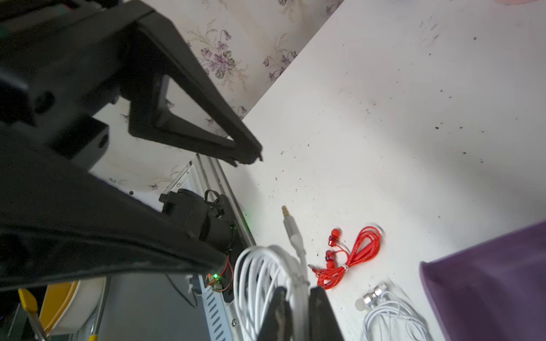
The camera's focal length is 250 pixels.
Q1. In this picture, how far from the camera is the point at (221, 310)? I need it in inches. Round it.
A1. 16

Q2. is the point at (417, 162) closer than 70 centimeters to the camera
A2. Yep.

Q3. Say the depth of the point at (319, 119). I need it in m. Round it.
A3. 0.46

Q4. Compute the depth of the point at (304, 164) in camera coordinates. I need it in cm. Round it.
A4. 44

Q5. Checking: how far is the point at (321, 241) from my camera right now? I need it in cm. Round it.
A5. 36

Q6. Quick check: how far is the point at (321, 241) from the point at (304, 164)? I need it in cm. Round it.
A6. 14

